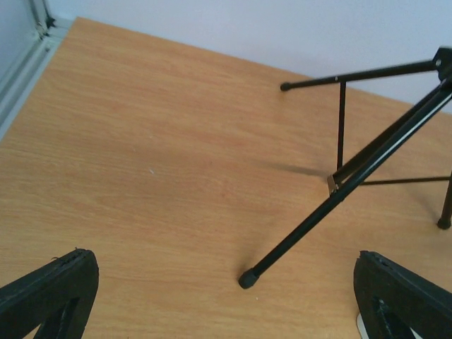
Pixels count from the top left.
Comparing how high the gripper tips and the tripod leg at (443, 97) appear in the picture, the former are lower.
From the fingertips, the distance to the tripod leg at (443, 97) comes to 284 mm.
